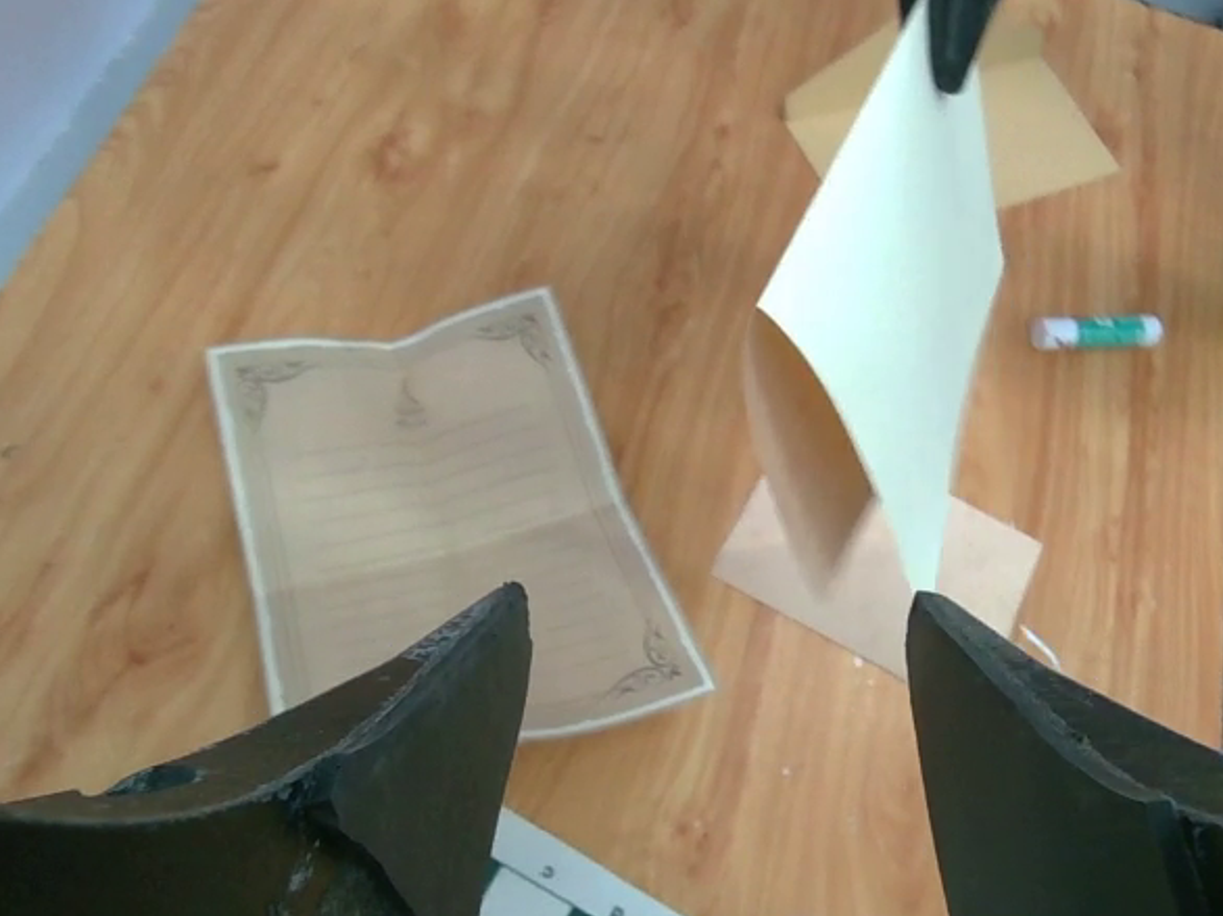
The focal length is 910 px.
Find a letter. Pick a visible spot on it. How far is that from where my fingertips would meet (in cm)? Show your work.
Where the fingertips would meet: pixel (717, 611), depth ~ 14.9 cm
Letter: pixel (433, 499), depth ~ 46.8 cm
Forward = object depth - fingertip depth = 46.8 - 14.9 = 31.9 cm
Right of the fingertips ~ -15.1 cm
Down from the fingertips ~ -2.0 cm
Total distance = sqrt(forward**2 + right**2 + down**2) = sqrt(31.9**2 + (-15.1)**2 + (-2.0)**2) = 35.3 cm
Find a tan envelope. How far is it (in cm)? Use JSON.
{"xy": [963, 570], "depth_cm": 50.7}
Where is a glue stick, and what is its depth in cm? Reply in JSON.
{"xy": [1100, 332], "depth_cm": 56.1}
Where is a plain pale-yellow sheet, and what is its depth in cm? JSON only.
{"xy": [898, 309], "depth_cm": 20.7}
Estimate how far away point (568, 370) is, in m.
0.494
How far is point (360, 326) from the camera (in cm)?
50.0
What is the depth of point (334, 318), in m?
0.499
